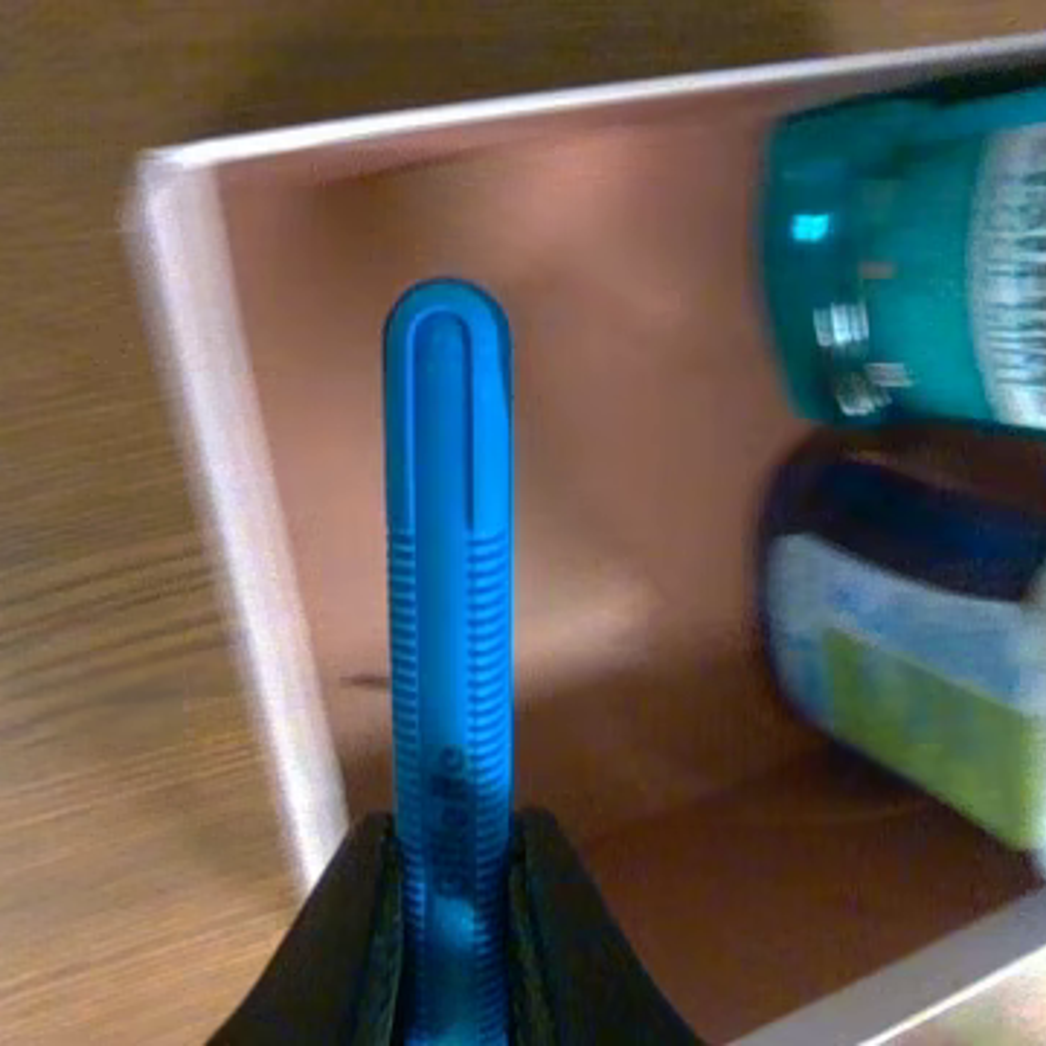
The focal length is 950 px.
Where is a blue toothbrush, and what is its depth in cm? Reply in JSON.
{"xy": [446, 329], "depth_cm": 7.7}
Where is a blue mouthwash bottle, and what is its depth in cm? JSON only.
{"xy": [1006, 643], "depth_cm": 18.9}
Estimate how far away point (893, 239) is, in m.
0.20
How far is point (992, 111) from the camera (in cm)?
18.2
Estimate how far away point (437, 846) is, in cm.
8.4
